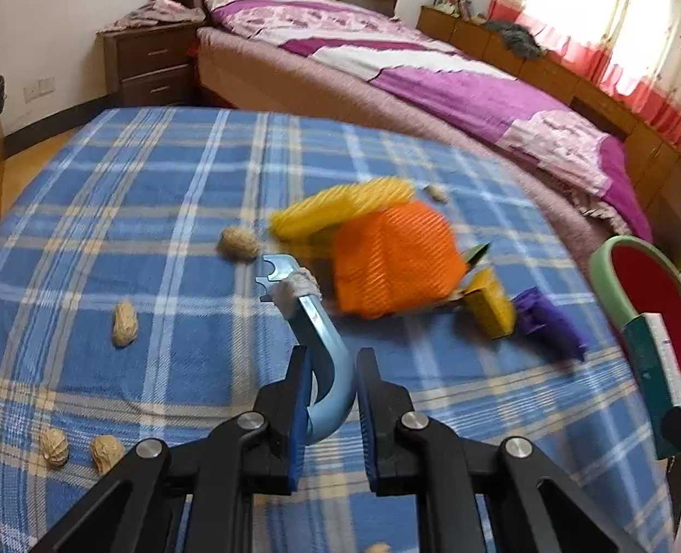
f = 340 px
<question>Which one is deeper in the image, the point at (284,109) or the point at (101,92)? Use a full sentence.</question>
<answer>In this photo, of the point at (101,92) and the point at (284,109), the more distant one is the point at (101,92).</answer>
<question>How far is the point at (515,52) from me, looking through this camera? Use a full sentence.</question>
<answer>The camera sees the point at (515,52) at a depth of 85.4 inches.</answer>
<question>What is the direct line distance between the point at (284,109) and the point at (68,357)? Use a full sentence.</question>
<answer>The real-world distance between the point at (284,109) and the point at (68,357) is approximately 43.3 inches.</answer>
